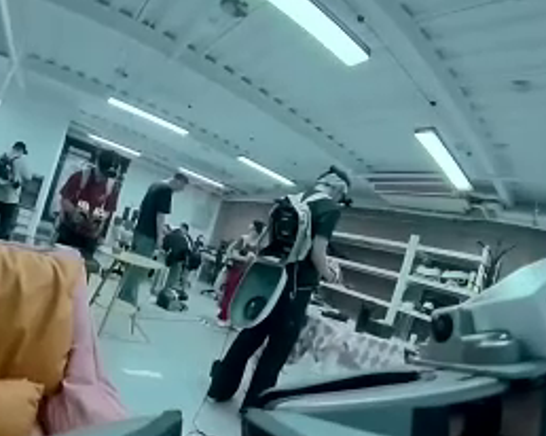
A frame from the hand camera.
Where along the depth axis is the surface at (422, 166), counting from the camera? Measure in m. Digits only.
4.20
Could you estimate how far the surface at (293, 62) is from the camera? Measure in m. Digits only.
3.00
Figure out the depth difference between the surface at (453, 278) and the closer surface at (329, 17)
Measure in m. Digits only.
1.95
If you stretched a string from the surface at (231, 388) straight to the surface at (208, 13), how long would it be? Measure in m. Digits only.
2.99
Depth check: is the surface at (362, 64) in front of the surface at (231, 388) from the camera's point of view? Answer yes or no.
No
Estimate depth: the surface at (208, 13). Measure in m. Digits only.
2.54
